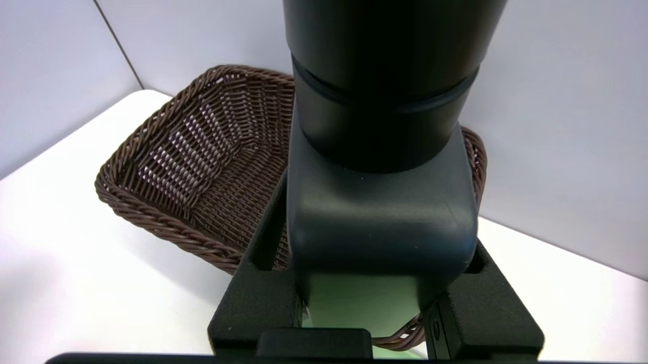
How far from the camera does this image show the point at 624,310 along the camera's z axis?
0.950 ft

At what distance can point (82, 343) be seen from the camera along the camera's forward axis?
0.287m

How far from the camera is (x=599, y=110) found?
0.738 ft

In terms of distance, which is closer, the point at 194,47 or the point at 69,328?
the point at 69,328

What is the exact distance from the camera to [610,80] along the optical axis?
0.209 m

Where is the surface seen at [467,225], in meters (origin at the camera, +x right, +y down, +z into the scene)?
(0.026, 0.008, 0.062)

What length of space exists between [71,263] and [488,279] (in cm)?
40.1

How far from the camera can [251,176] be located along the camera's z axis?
38.2 cm

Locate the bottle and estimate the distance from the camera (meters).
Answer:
[379, 167], 0.063 meters

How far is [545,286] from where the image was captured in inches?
12.01

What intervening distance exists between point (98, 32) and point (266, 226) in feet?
1.691

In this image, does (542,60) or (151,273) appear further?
(151,273)

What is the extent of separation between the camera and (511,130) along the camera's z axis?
26.9 centimetres

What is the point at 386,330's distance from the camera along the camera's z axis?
11.2 centimetres

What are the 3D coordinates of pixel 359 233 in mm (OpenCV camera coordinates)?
(6, 9, 61)

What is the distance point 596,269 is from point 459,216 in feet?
1.160

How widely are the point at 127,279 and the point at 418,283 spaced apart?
342 mm

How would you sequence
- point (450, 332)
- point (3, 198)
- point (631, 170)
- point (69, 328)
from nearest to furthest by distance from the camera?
point (450, 332)
point (631, 170)
point (69, 328)
point (3, 198)
